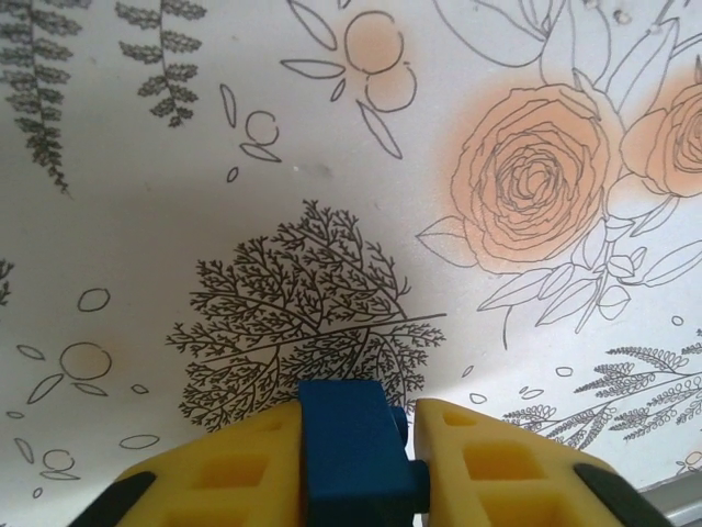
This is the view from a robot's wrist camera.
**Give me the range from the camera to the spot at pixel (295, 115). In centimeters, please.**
7.6

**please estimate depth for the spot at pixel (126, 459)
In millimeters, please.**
94

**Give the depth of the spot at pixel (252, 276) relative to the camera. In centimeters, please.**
8.5

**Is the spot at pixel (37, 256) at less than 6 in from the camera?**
Yes

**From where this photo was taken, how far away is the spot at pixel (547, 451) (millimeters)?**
68

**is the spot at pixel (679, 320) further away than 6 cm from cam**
Yes

